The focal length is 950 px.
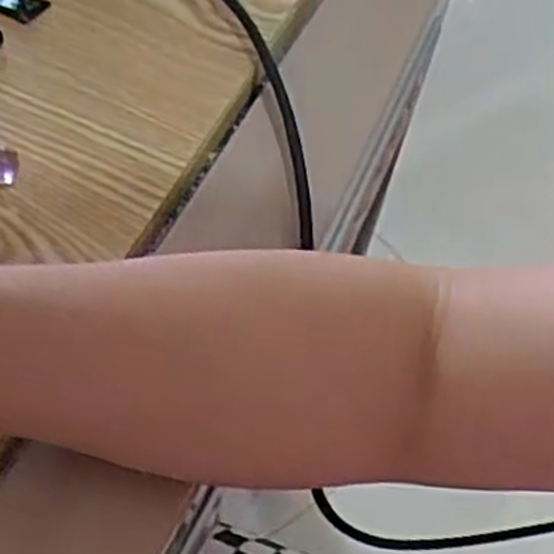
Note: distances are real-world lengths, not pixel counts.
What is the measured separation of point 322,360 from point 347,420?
21mm

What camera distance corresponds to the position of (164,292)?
29.8cm

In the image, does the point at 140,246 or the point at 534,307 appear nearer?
the point at 534,307

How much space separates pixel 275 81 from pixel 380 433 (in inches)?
7.11

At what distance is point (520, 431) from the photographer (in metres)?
0.313

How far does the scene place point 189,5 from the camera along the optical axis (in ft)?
1.519

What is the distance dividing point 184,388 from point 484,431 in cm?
10.1

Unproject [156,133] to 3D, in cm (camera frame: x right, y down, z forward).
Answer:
(-5.3, -6.2, 41.4)

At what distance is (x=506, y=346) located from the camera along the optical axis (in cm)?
31.9

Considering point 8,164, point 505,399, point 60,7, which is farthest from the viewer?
point 60,7

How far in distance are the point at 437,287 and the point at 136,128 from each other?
15.7cm

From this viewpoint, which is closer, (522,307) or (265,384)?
(265,384)

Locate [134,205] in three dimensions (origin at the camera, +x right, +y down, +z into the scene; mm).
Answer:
(-59, -29, 390)

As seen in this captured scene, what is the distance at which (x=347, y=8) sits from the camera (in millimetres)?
569

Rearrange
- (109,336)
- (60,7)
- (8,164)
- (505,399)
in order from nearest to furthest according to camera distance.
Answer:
1. (109,336)
2. (505,399)
3. (8,164)
4. (60,7)

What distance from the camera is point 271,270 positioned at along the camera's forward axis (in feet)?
1.059

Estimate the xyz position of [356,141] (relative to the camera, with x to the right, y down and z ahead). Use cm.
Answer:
(5.5, -9.4, 67.0)

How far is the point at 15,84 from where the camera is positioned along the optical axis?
1.377ft

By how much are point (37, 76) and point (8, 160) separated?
2.60 inches

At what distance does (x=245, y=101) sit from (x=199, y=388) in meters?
0.189

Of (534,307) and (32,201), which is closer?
(534,307)

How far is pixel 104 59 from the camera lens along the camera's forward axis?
0.436 metres

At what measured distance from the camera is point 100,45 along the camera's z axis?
441 mm
